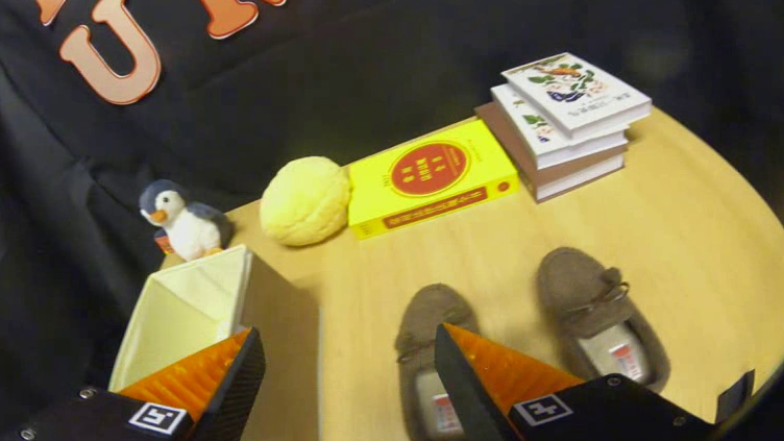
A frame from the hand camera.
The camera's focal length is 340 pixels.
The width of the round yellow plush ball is 0.134 m.
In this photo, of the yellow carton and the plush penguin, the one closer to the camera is the yellow carton.
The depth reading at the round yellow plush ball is 0.502 m.
